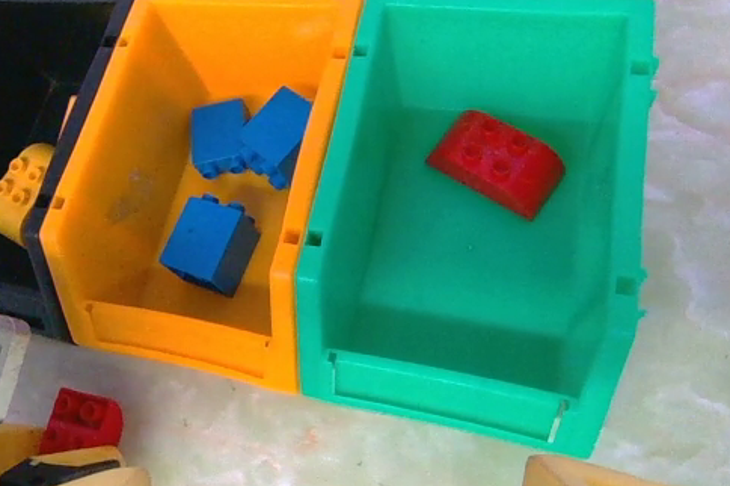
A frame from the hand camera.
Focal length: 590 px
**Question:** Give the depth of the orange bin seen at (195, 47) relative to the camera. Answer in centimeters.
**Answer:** About 32.1 centimeters

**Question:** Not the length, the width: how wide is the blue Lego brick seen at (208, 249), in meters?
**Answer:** About 0.042 meters

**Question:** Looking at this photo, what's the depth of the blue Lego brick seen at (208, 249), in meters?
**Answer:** About 0.290 meters

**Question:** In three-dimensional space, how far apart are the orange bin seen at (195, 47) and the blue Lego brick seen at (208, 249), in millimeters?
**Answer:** About 116 millimeters

